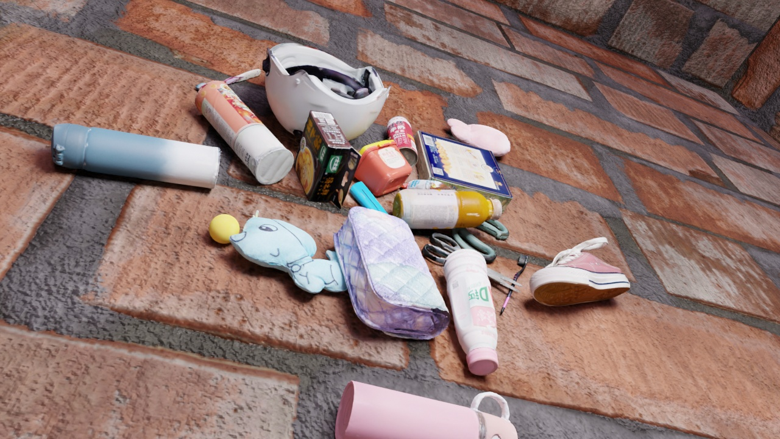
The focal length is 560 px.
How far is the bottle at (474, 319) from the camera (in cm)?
81.0
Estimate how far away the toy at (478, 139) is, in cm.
131.2
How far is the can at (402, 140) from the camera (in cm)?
114.7
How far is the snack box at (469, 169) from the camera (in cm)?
115.4
